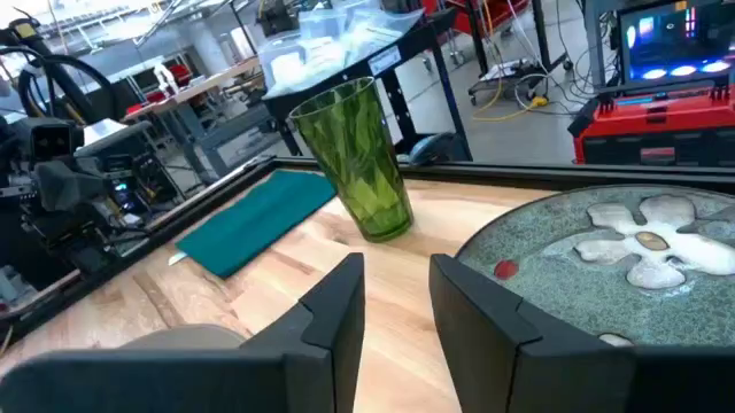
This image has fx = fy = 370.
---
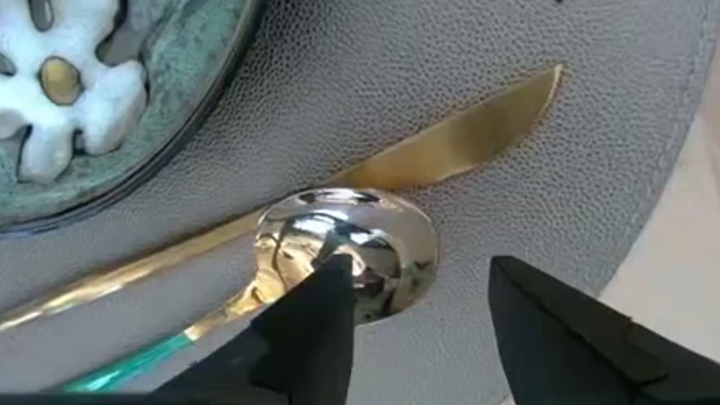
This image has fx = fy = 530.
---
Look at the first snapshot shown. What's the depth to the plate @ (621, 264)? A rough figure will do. about 25 cm
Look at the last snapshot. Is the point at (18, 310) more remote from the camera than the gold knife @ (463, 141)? yes
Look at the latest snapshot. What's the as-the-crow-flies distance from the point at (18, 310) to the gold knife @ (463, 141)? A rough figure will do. about 16 cm
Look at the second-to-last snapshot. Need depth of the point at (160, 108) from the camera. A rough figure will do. about 232 cm
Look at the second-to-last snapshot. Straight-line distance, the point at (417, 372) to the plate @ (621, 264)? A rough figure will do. about 16 cm
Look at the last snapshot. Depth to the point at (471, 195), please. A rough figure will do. about 14 cm
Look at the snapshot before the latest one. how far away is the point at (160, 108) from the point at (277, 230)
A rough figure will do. about 222 cm
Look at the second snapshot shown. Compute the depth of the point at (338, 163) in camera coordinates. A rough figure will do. about 15 cm
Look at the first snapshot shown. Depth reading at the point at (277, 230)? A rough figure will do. about 53 cm
